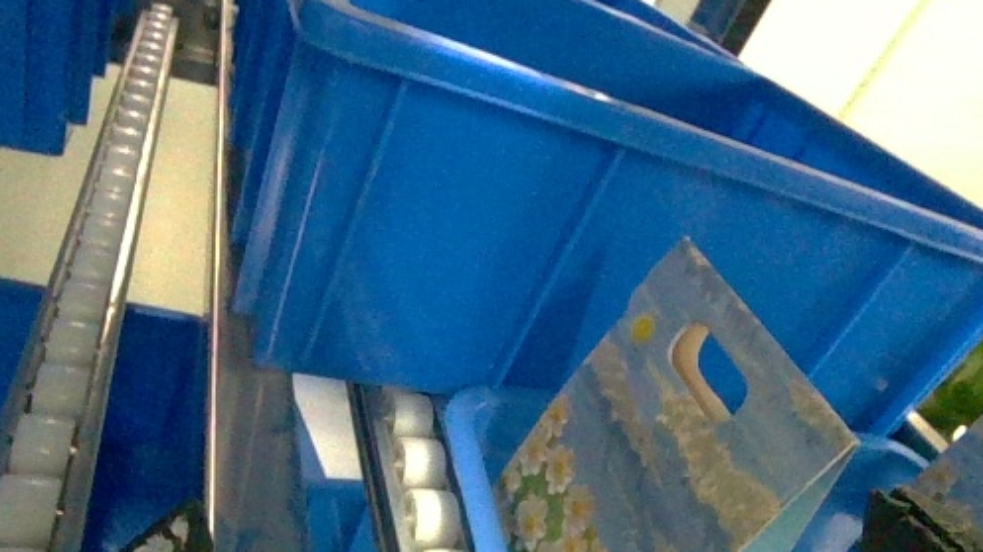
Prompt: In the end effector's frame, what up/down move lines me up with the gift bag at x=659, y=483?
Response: In the tool frame, the vertical correction needed to align with the gift bag at x=659, y=483 is 119 millimetres down.

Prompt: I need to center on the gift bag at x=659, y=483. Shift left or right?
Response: Relative to the gripper, the gift bag at x=659, y=483 is on the right.

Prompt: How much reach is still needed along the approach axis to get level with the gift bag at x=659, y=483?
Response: The approach depth from the fingertips to the gift bag at x=659, y=483 is about 146 millimetres.

